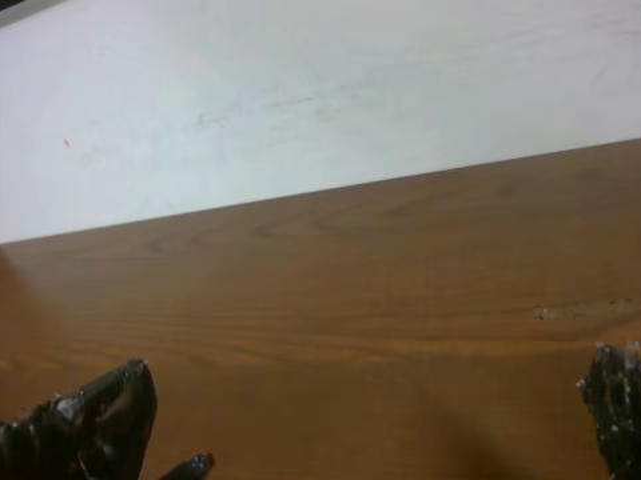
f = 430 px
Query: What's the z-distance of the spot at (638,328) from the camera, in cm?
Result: 28 cm
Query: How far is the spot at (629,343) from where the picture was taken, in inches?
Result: 11 in
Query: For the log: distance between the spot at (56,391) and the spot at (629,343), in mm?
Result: 483 mm
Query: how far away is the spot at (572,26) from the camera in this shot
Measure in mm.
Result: 463 mm
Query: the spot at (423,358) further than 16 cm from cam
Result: yes
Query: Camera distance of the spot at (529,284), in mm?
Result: 345 mm
